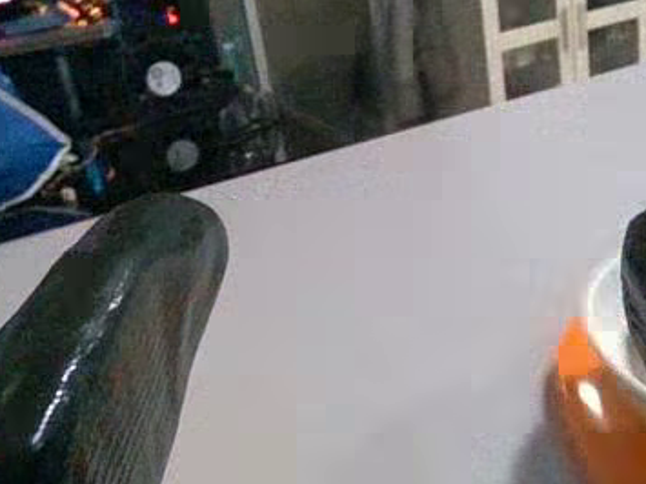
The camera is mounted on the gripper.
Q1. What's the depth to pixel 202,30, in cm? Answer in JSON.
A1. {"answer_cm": 120.7}

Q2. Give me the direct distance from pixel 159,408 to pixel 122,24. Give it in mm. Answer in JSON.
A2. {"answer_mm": 1040}

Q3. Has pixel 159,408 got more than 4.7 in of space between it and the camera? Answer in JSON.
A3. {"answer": false}

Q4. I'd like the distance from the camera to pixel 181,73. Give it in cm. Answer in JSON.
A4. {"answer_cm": 101.7}

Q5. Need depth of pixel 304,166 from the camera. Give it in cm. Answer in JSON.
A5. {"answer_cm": 70.2}

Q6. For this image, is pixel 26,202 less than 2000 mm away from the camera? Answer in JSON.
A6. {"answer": true}

